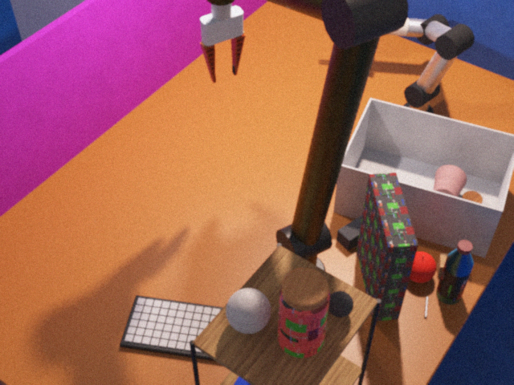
<question>How far apart are the cup seen at (450,180) and the ball seen at (248,310) in real space, point to point?</question>
<answer>0.92 m</answer>
<question>How far apart are the jar seen at (303,312) and point (161,346) in real space, point to point?</question>
<answer>0.66 m</answer>
<question>How far apart are point (273,53) and point (46,209) in real space, point to point?</question>
<answer>0.87 m</answer>
<question>How far apart are point (332,360) and point (338,340) in real space, point to point?</question>
<answer>0.04 m</answer>
<question>How far apart are point (366,242) and point (16,293) in real space, point to point?</question>
<answer>0.81 m</answer>
<question>Estimate the camera's range to the cup seen at (450,180).</question>
<answer>1.79 m</answer>
